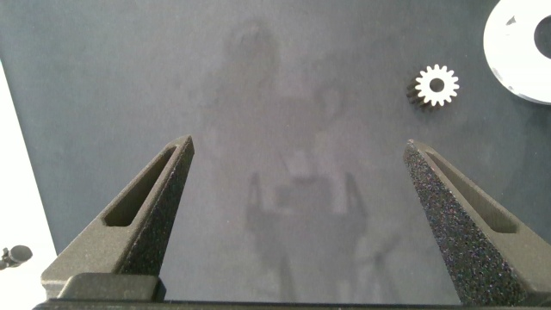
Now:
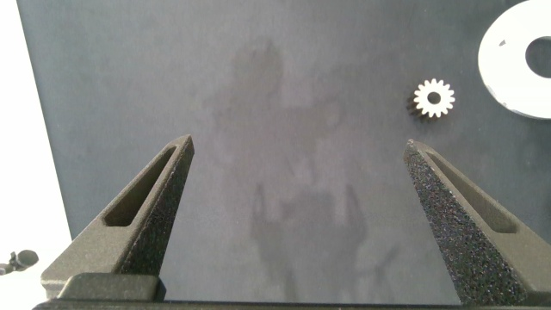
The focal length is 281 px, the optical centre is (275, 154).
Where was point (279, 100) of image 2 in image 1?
[270, 89]
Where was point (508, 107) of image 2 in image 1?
[514, 92]
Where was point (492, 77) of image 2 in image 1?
[499, 60]
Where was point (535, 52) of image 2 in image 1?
[545, 33]
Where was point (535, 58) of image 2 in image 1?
[544, 39]
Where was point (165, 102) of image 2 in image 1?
[148, 93]
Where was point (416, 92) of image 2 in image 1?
[417, 79]
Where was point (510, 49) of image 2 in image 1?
[519, 29]
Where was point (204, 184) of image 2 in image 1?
[192, 181]
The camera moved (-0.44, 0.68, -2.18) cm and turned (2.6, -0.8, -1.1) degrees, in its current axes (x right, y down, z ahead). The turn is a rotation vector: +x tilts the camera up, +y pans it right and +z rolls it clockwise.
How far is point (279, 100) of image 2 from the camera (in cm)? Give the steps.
Match in image 1: (270, 89)
Lens distortion: small
Corrected for the turn = (270, 89) rotated by (-2.6, 0.8, 1.1) degrees = (275, 102)
Disparity in x = 275 − 279 = -4 px, too small to triangulate
Depth by eye ≈ 34.6 cm
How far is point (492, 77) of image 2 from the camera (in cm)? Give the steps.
Match in image 1: (499, 60)
Lens distortion: small
Corrected for the turn = (499, 60) rotated by (-2.6, 0.8, 1.1) degrees = (504, 77)
Disparity in x = 504 − 492 = 12 px
Pixels from centre = 504 − 275 = 229 px
Depth = (focal length × move right − pixels from centre × move ahead) / disparity = (281 × (-0.44) − 229 × (-2.18)) / 12 = (-123.64 − (-499.22)) / 12 = 375.58 / 12 = 31.3 cm
